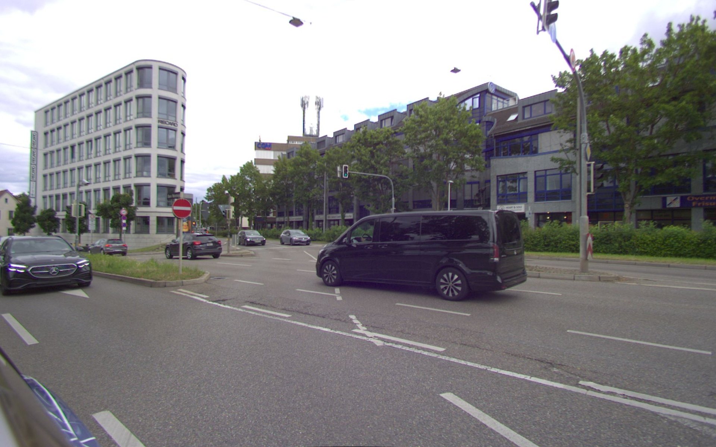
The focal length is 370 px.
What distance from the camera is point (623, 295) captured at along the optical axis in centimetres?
794

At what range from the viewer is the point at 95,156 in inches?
1984

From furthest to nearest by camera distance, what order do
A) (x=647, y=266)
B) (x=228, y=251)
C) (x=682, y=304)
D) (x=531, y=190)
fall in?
1. (x=531, y=190)
2. (x=228, y=251)
3. (x=647, y=266)
4. (x=682, y=304)

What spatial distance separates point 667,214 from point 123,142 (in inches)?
2185

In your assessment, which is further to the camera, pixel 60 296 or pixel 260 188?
pixel 260 188

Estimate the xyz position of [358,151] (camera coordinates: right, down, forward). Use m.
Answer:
(0.68, -7.82, 42.31)

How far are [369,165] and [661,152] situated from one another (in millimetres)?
25180

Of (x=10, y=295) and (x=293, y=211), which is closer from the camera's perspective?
(x=10, y=295)

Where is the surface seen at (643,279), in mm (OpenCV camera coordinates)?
(8173, 1553, 10454)

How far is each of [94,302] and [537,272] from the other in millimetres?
9083

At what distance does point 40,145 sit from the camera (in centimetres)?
6181

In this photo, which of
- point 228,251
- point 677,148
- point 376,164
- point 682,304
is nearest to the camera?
point 682,304

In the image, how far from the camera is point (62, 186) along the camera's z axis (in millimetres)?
56177

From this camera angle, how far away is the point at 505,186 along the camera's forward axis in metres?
35.6

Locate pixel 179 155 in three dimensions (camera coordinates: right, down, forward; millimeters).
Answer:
(-21369, -8069, 46060)

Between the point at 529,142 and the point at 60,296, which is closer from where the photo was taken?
the point at 60,296

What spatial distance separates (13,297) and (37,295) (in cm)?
47

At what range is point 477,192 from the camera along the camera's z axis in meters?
42.2

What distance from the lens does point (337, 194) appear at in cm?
5797

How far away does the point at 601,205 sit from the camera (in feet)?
97.1

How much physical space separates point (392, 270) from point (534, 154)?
1204 inches

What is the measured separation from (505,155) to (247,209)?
170 ft

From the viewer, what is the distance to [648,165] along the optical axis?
74.8 ft
